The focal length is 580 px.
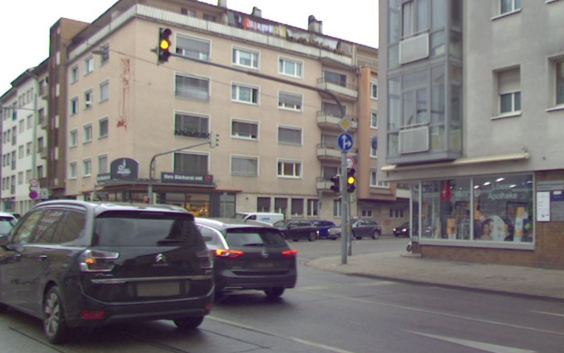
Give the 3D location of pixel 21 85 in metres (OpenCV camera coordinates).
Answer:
(-29.32, -9.98, 71.96)

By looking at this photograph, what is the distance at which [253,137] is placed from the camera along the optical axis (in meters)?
48.7

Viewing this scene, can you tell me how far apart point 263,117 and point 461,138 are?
1231 inches

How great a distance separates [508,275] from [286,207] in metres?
35.2

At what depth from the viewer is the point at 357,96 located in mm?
53977

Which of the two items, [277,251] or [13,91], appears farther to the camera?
[13,91]

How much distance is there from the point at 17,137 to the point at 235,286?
71906 millimetres

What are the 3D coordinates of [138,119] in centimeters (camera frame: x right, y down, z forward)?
(-989, -381, 4284)

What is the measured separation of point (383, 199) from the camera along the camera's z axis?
54.8 metres

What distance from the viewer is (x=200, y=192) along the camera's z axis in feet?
148

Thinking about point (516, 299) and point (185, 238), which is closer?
point (185, 238)

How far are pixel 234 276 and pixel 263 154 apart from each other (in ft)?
128

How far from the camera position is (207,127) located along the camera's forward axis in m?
45.8

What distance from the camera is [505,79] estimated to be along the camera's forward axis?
17.0 metres

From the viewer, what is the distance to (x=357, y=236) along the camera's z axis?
40.3 metres

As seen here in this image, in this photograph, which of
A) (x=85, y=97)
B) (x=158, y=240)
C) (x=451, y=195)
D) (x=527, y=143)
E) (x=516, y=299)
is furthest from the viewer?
(x=85, y=97)

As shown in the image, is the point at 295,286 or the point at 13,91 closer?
the point at 295,286

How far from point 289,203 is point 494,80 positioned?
33.2 meters

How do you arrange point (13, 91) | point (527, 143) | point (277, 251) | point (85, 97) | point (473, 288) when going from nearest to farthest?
point (277, 251), point (473, 288), point (527, 143), point (85, 97), point (13, 91)

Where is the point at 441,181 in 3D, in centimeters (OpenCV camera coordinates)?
(549, 15, 1958)

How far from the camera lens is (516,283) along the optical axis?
1309 cm

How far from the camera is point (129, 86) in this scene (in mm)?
43589

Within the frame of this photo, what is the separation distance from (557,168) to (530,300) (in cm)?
549
